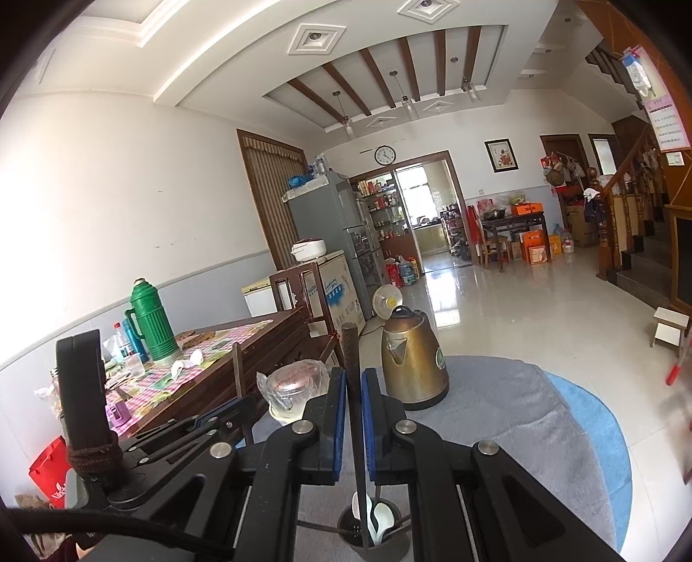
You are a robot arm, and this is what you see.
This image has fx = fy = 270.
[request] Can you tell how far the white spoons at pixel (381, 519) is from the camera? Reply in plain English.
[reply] The white spoons at pixel (381, 519) has a depth from the camera of 0.24 m.
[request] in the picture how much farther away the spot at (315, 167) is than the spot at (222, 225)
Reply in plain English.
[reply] Subtracting the depth of the spot at (222, 225) from that of the spot at (315, 167) gives 0.79 m.
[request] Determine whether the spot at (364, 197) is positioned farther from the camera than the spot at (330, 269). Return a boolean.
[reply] True
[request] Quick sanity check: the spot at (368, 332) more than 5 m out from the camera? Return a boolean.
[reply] False
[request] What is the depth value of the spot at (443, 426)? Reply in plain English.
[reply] From where the picture was taken, the spot at (443, 426) is about 0.49 m away.
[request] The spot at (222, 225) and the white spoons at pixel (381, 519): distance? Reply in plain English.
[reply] The spot at (222, 225) and the white spoons at pixel (381, 519) are 2.28 m apart.
